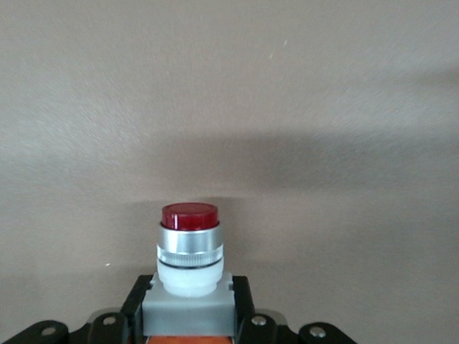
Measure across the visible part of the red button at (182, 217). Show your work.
Actual size ~ 2.2 cm
Edge pixels: (162, 217), (217, 217)
Size in the image = 217 - 162 = 55 px
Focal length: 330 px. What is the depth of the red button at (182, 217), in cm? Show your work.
Depth = focal length * actual size / size in the image = 330 * 2.2 / 55 = 13.2 cm
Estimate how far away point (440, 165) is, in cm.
17.7
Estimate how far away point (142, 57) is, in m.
0.164
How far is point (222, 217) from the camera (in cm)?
17.6
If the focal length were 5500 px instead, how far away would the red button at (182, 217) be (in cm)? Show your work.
Depth = focal length * actual size / size in the image = 5500 * 2.2 / 55 = 220.0 cm
